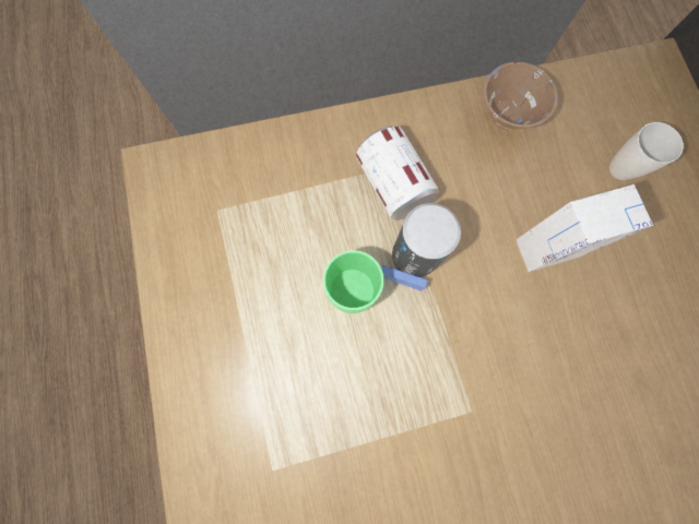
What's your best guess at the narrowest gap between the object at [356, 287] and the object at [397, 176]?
74 mm

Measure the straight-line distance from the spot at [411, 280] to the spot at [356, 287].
77 mm

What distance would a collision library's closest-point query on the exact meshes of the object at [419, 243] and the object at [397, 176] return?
20 mm

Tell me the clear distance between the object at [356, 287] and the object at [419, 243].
33 mm

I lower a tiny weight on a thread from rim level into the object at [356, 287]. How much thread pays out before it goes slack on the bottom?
80 mm

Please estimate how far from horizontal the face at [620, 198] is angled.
0°

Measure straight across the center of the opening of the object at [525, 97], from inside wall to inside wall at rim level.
96 mm

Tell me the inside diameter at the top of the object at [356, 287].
67 mm

